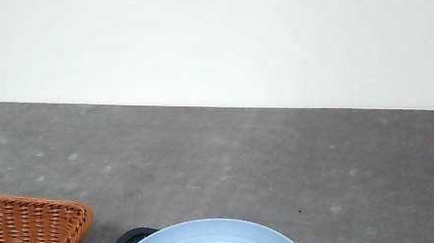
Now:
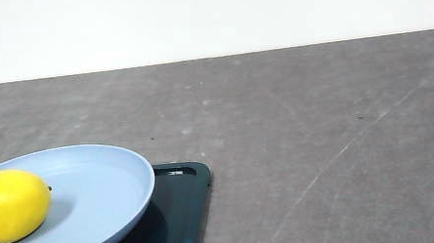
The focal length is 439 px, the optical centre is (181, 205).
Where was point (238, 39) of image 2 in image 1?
[388, 95]
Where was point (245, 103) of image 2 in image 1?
[397, 183]
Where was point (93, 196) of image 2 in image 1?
out of view
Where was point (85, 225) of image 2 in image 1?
out of view
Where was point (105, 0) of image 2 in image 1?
[257, 44]
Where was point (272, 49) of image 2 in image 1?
[423, 109]
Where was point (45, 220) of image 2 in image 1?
out of view
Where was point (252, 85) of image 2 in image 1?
[403, 158]
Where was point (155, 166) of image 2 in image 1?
out of view
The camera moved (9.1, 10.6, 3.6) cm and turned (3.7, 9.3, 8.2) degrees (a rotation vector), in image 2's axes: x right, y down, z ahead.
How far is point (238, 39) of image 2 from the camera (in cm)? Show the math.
Match in image 1: (388, 95)
Lens distortion: small
Corrected for the turn = (388, 95) rotated by (-3.7, -9.3, -8.2) degrees = (290, 109)
Shift in y = 109 − 39 = 70 px
Pixels from centre = 109 − 205 = -96 px
Depth = (focal length × move down − pixels from centre × move ahead) / shift = (439 × 10.6 − (-96) × 3.6) / 70 = (4653.4 − (-345.6)) / 70 = 4999 / 70 = 71.4 cm
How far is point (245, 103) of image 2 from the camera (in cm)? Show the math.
Match in image 1: (397, 183)
Lens distortion: small
Corrected for the turn = (397, 183) rotated by (-3.7, -9.3, -8.2) degrees = (311, 188)
Shift in y = 188 − 103 = 85 px
Pixels from centre = 188 − 205 = -17 px
Depth = (focal length × move down − pixels from centre × move ahead) / shift = (439 × 10.6 − (-17) × 3.6) / 85 = (4653.4 − (-61.2)) / 85 = 4714.6 / 85 = 55.5 cm
